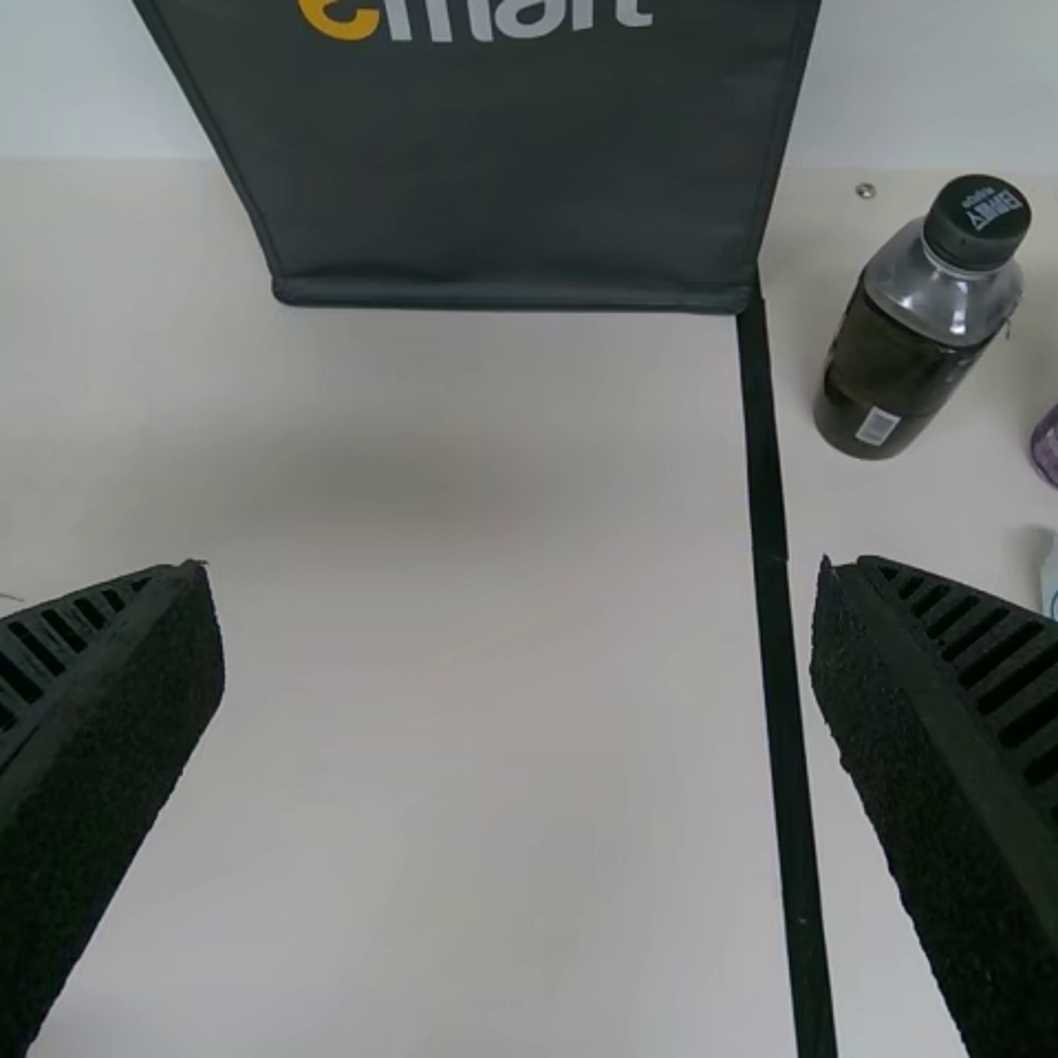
The bottle at pixel (937,292) measures 6.7 cm across.
Looking through the camera, the black strip at pixel (810,981) is about 39.0 cm away.
